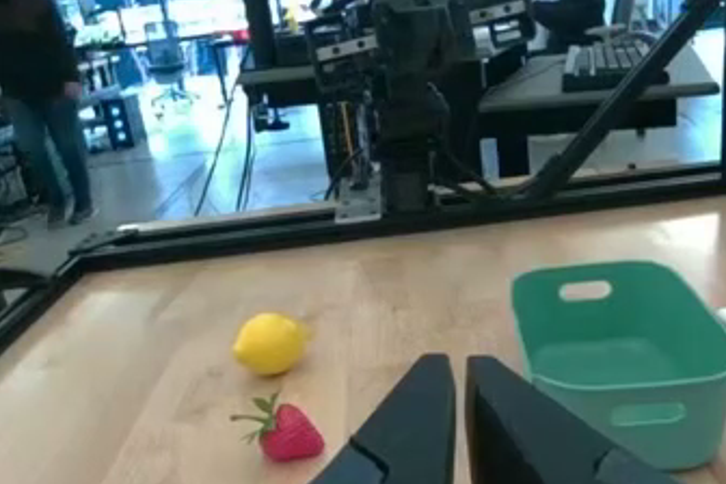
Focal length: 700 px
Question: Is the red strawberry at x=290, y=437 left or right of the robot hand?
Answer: Left.

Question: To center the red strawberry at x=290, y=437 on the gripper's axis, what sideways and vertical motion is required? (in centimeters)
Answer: It's 7.1 centimeters to the left and 16.5 centimeters down.

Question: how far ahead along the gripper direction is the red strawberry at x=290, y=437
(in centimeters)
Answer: Looks like 23.8 centimeters.

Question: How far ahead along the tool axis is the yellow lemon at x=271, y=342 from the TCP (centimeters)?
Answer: Approx. 33.6 centimeters.

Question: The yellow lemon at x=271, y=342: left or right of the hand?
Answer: That's left.

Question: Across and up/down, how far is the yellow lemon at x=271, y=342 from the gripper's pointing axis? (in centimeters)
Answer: The in-plane displacement from the gripper axis to the yellow lemon at x=271, y=342 amounts to 9.9 centimeters to the left and 15.4 centimeters down.

